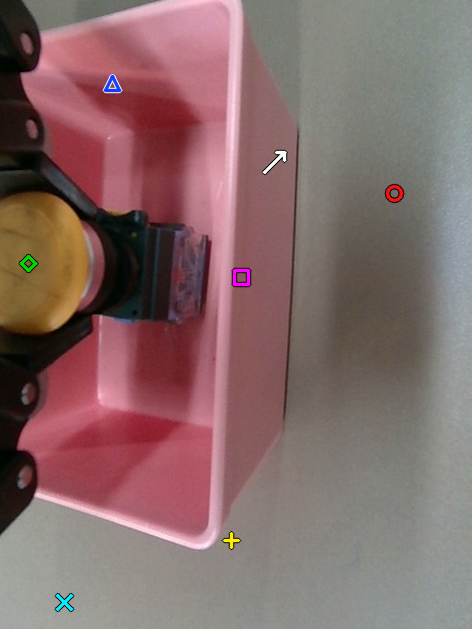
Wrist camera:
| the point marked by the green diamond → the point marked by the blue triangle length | 0.081 m |
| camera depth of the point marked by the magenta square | 0.129 m |
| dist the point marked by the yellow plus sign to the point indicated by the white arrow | 0.159 m |
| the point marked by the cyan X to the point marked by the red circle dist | 0.252 m |
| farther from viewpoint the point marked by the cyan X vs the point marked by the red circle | the point marked by the cyan X |
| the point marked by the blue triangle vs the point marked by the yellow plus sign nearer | the point marked by the blue triangle |
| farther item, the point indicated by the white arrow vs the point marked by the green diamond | the point indicated by the white arrow |
